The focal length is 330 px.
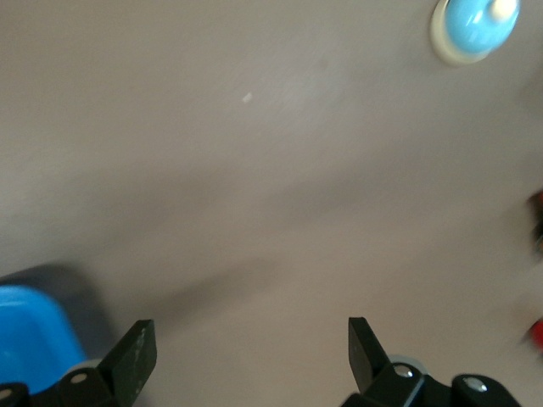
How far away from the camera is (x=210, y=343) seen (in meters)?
0.301

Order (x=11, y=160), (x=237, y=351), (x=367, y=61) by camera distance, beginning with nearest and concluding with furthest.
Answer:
1. (x=11, y=160)
2. (x=367, y=61)
3. (x=237, y=351)

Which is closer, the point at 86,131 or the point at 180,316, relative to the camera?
the point at 86,131

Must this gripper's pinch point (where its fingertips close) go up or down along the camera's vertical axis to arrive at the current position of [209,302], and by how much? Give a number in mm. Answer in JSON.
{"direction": "down", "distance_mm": 28}

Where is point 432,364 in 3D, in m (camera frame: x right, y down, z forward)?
(0.174, 0.175, 0.356)

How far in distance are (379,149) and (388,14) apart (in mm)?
115

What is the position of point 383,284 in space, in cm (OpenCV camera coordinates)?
(11.0, 7.9, 32.6)

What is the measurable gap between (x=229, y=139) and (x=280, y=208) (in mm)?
74

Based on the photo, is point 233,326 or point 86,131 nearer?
point 86,131

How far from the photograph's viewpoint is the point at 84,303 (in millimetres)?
272

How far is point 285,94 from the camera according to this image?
27.5cm

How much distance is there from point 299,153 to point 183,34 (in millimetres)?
131

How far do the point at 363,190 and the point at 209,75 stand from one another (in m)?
0.167

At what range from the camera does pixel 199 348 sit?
0.299 m

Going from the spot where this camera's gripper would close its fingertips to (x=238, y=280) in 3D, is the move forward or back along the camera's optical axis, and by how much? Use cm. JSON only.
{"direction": "forward", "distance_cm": 13.1}

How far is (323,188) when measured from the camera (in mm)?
296

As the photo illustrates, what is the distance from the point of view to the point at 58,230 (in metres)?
0.258

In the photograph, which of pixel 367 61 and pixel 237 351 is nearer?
pixel 367 61

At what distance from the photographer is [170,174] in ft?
0.878

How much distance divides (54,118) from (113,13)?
0.089m

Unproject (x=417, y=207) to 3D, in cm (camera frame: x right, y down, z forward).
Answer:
(14.0, 0.2, 31.8)

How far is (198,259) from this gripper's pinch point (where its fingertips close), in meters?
0.133

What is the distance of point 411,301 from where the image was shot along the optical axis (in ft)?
1.102

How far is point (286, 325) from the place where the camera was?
1.026 ft

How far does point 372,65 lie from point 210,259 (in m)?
0.221

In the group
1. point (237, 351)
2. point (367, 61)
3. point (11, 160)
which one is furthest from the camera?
point (237, 351)

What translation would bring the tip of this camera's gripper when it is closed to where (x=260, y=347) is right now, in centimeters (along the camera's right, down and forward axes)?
(-0.1, 7.6, 14.8)
